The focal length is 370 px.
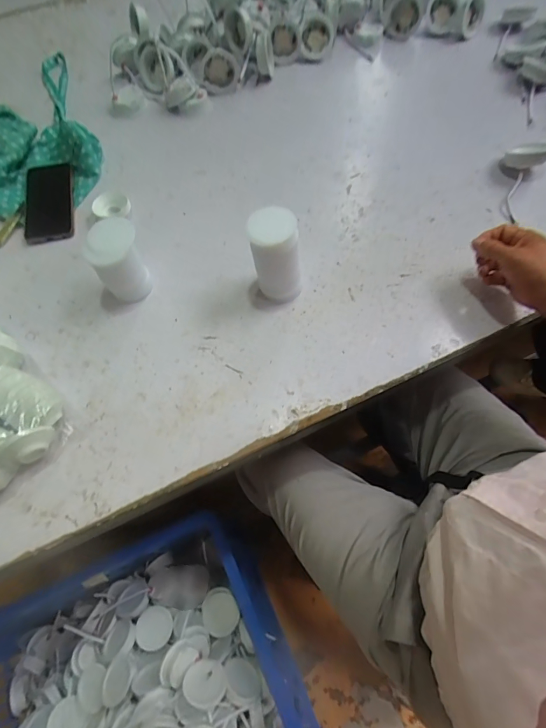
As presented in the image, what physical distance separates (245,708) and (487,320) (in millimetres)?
730

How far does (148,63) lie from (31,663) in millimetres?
1305

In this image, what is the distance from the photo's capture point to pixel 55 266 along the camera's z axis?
1.854 ft

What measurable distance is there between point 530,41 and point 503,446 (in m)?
0.80

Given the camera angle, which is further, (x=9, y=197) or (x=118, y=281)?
(x=9, y=197)

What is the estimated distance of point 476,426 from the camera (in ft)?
1.75

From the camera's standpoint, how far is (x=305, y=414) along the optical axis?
0.45m

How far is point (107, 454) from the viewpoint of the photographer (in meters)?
0.44

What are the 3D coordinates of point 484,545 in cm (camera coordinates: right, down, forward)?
(16.1, 13.7, 28.3)

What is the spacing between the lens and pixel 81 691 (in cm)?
70.8

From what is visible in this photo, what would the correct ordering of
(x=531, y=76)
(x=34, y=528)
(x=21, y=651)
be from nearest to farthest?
(x=34, y=528) → (x=531, y=76) → (x=21, y=651)

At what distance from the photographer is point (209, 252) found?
0.57m

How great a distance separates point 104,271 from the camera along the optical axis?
0.48m

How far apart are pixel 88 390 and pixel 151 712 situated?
0.53m

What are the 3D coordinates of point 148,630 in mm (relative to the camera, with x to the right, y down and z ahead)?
(-246, 529, 739)

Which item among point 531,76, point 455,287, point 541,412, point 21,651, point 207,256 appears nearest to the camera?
point 455,287

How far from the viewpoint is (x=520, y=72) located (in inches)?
26.97

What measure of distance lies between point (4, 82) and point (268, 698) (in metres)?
1.32

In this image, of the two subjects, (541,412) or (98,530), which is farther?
(541,412)

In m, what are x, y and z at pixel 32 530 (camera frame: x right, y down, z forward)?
(-0.265, 0.183, 0.409)

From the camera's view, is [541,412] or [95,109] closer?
[95,109]

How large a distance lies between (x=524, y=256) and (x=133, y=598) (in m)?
0.89

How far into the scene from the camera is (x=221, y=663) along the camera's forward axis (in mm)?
653
